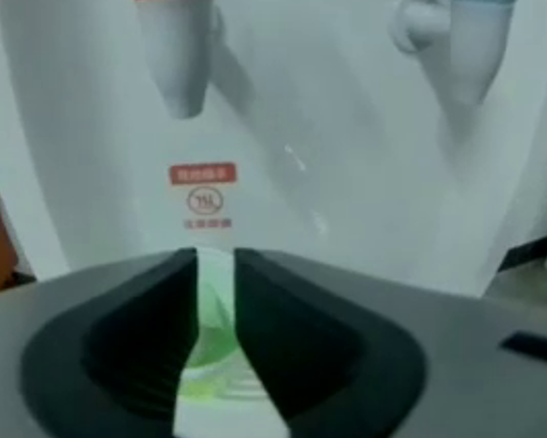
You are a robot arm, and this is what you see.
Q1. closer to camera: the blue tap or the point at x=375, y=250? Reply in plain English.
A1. Comparing how far the blue tap and the point at x=375, y=250 are from the camera, the nearer is the blue tap.

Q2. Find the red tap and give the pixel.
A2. x=175, y=15

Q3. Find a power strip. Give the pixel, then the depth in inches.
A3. I can't find the power strip in this picture.

